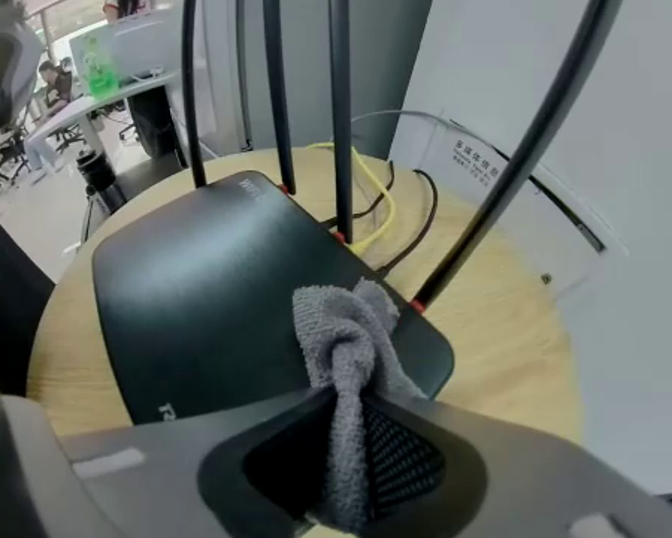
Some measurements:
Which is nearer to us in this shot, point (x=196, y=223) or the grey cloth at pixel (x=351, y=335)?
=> grey cloth at pixel (x=351, y=335)
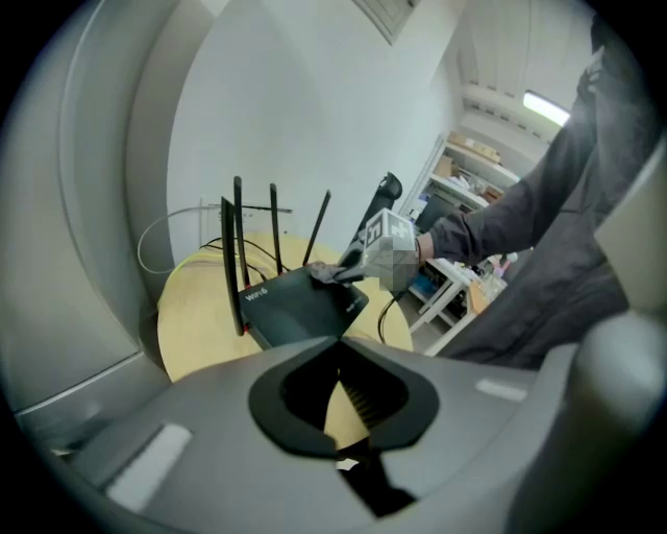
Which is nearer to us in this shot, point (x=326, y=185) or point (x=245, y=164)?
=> point (x=245, y=164)
